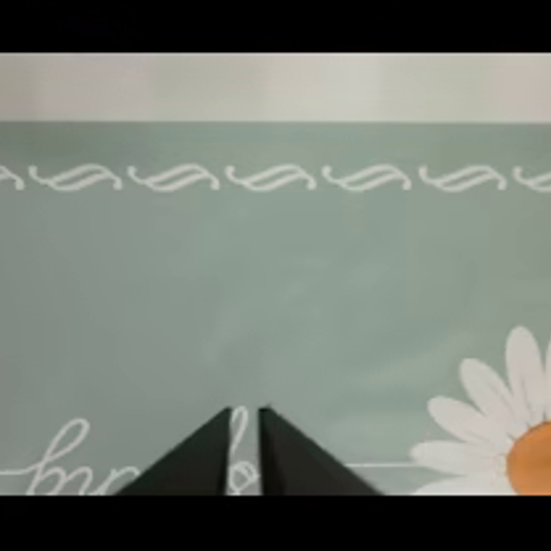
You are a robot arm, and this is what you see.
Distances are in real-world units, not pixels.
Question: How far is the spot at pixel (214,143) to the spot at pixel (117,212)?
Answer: 0.045 m

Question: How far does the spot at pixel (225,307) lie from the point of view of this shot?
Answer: 0.244 m

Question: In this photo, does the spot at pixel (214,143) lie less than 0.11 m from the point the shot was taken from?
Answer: No

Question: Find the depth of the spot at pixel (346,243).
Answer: 0.243 m

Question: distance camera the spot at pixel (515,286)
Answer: 0.255 m

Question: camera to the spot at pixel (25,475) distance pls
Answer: 0.253 m

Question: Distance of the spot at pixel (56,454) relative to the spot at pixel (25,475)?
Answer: 0.018 m

